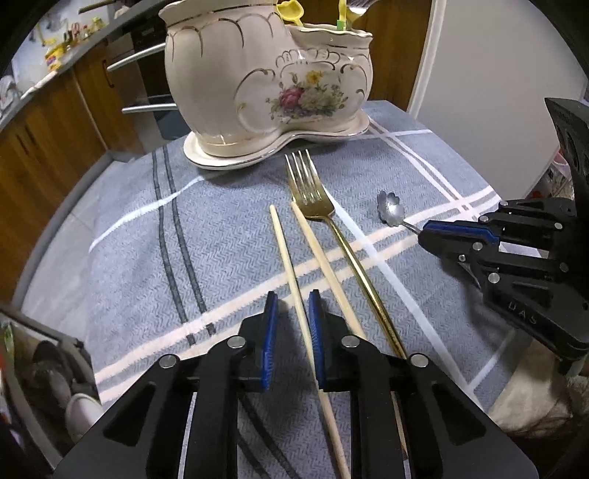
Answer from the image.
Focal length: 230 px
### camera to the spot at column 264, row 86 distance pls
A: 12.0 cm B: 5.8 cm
A

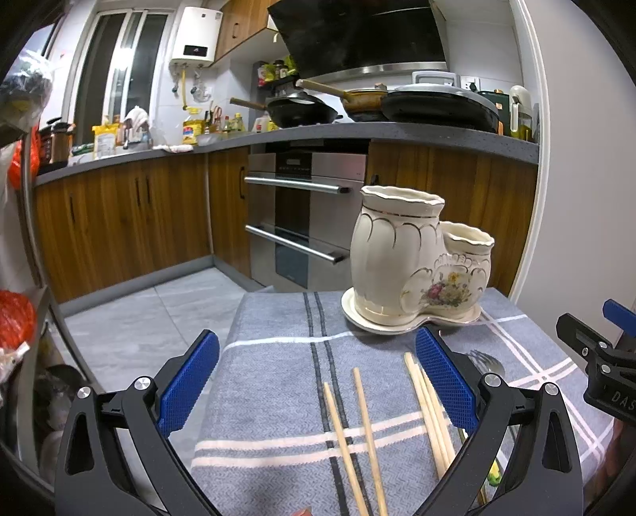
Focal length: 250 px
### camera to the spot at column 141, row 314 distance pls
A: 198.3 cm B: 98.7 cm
B

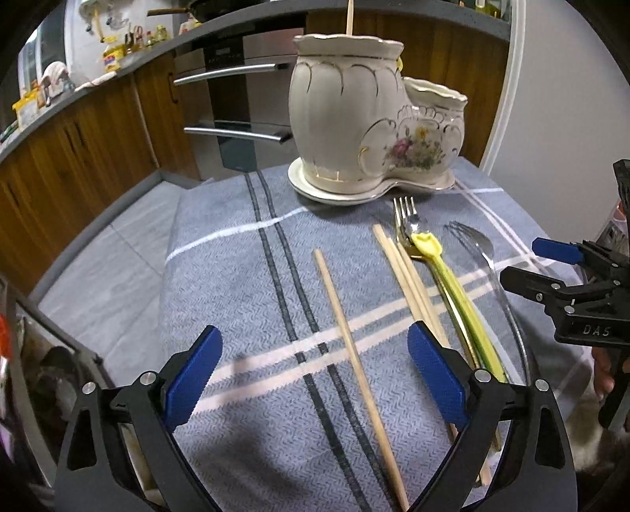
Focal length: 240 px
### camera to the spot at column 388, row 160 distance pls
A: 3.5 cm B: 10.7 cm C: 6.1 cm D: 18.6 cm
D

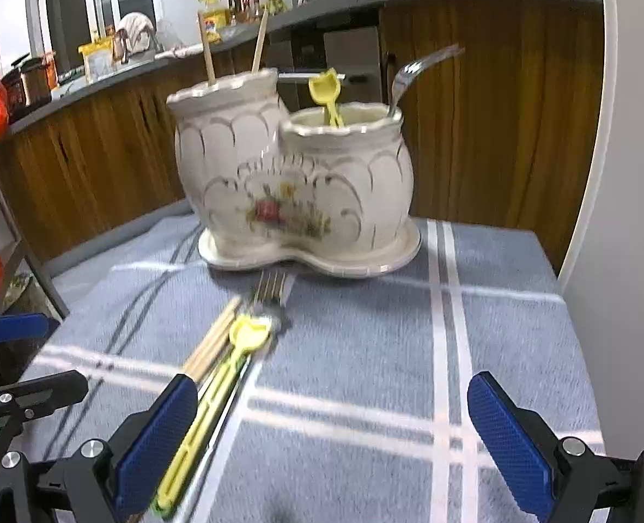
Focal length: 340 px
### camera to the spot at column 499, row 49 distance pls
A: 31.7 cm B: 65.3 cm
A

